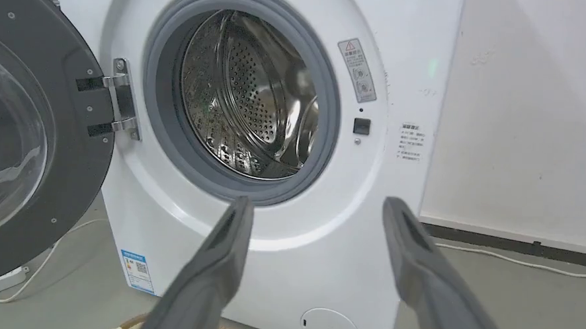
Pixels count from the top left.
What's the extra depth of the surface at column 264, row 105 beyond the surface at column 98, row 143?
33.6 cm
dist the surface at column 98, row 143 to the surface at column 40, row 168?
8.8 cm
How far into the scene is the surface at column 40, row 168, counting from the camera?
49.3 cm
Less than 130 cm from the camera: is that where the surface at column 105, row 159 is? Yes or no?
yes
What depth does the camera see the surface at column 309, row 100 at?
82.5 cm
